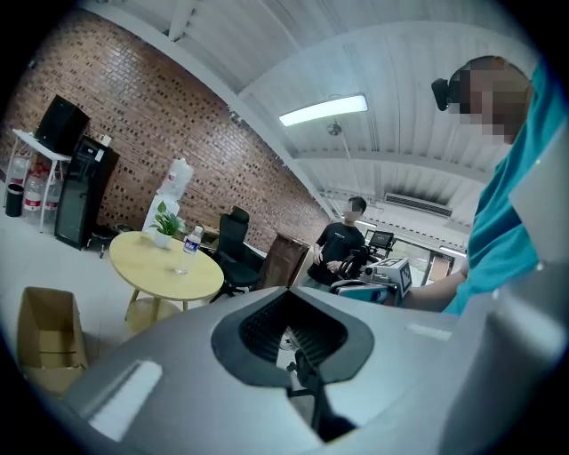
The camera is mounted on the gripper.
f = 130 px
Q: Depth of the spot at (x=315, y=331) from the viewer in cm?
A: 6.8cm, roughly.
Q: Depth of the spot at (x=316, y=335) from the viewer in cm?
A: 6.6cm, roughly.
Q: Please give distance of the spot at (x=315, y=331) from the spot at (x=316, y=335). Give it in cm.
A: Just about 0.2cm.
